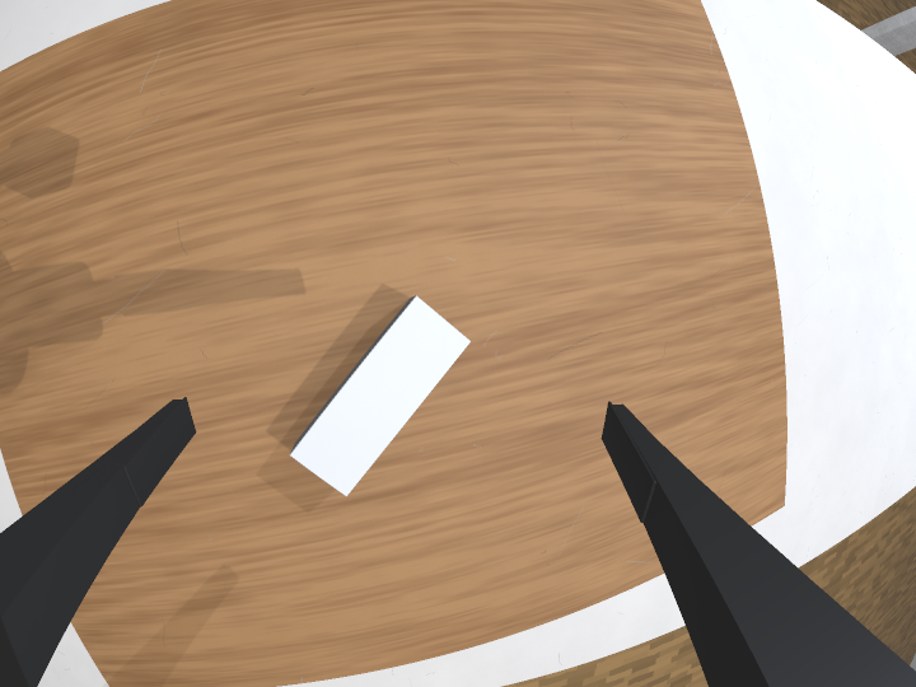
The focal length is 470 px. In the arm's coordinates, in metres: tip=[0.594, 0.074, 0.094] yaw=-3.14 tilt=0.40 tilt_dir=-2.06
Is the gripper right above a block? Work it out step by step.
Block: pixel (379, 396)
Where the gripper would land: (371, 374)
Error right in the image ≈ 0.003 m
Error up in the image ≈ -0.009 m
Image right, in the arm's axes = (cos(yaw), sin(yaw)) = (cos(-3.14), sin(-3.14)) = (-1.000, -0.002)
Image up, in the arm's axes = (-sin(yaw), cos(yaw)) = (0.002, -1.000)
Move = error right × image right + error up × image up = 0.003 × (-1.000, -0.002) + (-0.009) × (0.002, -1.000) = (-0.003, 0.009) m
New position = tip + move = (0.594, 0.074) + (-0.003, 0.009) = (0.591, 0.083) m
Distance to move = √((-0.003)² + 0.009²) = 0.009 m
Lined up (within 0.02 m)? 0.009 < 0.02, so yes
